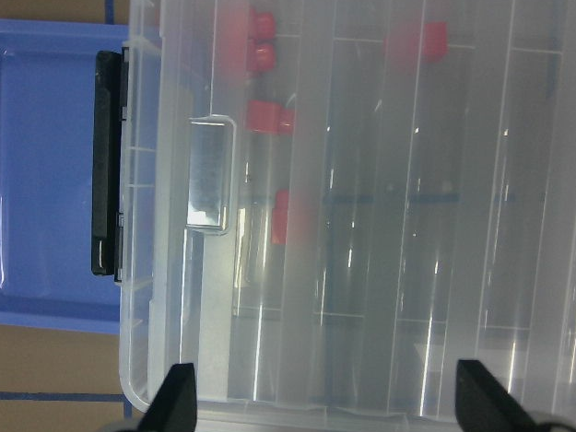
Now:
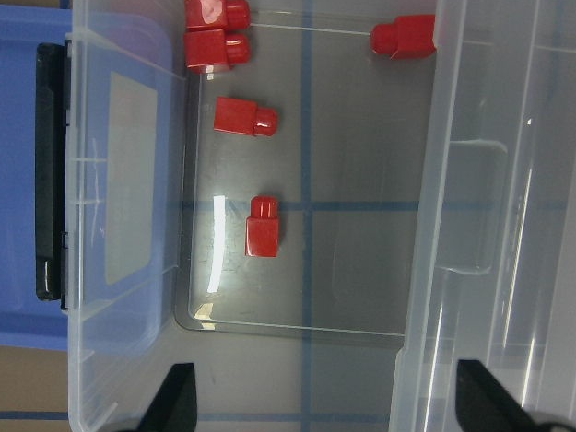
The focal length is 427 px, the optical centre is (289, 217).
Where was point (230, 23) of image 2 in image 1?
[260, 34]
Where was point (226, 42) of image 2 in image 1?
[256, 51]
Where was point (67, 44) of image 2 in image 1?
[124, 51]
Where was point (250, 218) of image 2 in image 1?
[274, 211]
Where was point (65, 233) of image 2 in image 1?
[120, 214]
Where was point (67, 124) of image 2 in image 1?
[123, 119]
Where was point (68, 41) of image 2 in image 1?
[125, 48]
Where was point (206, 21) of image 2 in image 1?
[236, 32]
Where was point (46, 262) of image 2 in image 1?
[100, 241]
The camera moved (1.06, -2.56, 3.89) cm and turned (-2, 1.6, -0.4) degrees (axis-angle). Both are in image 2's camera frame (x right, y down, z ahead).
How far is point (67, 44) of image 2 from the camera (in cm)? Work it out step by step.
Same point in image 1: (124, 51)
Lens distortion: small
Without the rotation = (124, 51) rotated by (2, -1.6, 0.4) degrees = (109, 30)
Disparity in x = 109 - 67 = 42 px
Pixels from centre = 109 - 289 = -180 px
Depth = (focal length * move right - pixels from centre * move ahead) / disparity = (427 * 1.06 - (-180) * 3.89) / 42 = (452.62 - (-700.2)) / 42 = 1152.82 / 42 = 27.4 cm
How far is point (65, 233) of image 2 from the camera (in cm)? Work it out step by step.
Same point in image 1: (120, 214)
Lens distortion: small
Without the rotation = (120, 214) rotated by (2, -1.6, 0.4) degrees = (106, 198)
Disparity in x = 106 - 65 = 41 px
Pixels from centre = 106 - 289 = -183 px
Depth = (focal length * move right - pixels from centre * move ahead) / disparity = (427 * 1.06 - (-183) * 3.89) / 41 = (452.62 - (-711.87)) / 41 = 1164.49 / 41 = 28.4 cm
